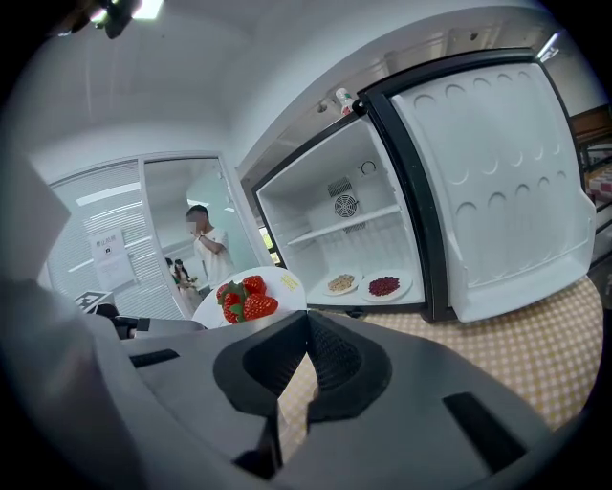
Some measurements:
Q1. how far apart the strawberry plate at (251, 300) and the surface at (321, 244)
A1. about 51 centimetres

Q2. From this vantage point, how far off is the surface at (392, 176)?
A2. about 24 centimetres

